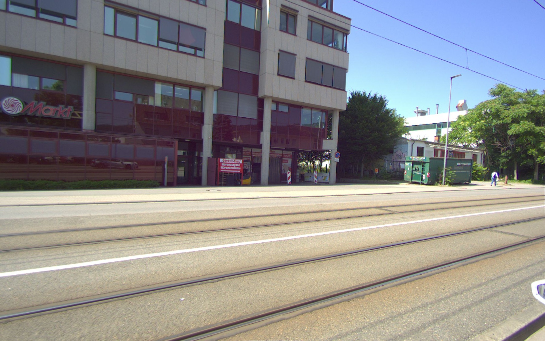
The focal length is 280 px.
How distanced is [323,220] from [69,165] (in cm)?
1581

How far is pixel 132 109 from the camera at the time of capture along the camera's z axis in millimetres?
18973

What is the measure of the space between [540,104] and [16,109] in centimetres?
4785

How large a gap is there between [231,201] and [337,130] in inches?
940

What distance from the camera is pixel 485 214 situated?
26.8 feet

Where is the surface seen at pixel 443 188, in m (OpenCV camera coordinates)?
(12.03, 1.09, 19.90)

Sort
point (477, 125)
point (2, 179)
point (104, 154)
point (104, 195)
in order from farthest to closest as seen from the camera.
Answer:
point (477, 125) > point (104, 154) > point (2, 179) > point (104, 195)

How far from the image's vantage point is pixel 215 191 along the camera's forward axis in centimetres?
1341

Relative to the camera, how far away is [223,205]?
9.15 m

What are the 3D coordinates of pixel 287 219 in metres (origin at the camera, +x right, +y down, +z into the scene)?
(0.32, 1.07, 6.70)

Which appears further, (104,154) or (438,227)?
(104,154)

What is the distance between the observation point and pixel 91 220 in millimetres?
5933

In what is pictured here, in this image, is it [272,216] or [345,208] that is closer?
[272,216]

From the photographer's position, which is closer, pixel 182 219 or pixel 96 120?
pixel 182 219

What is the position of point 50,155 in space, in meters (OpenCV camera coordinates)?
(-12.29, -0.88, 15.29)

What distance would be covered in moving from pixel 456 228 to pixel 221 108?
1875 centimetres

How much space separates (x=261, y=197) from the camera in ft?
39.8

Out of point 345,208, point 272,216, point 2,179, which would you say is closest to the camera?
point 272,216

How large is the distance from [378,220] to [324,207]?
6.79ft

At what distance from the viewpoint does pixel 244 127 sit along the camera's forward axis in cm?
2318

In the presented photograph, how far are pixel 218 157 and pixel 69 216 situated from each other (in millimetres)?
14910

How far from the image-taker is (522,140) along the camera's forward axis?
3945cm

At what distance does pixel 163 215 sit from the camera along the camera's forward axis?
6.61 meters
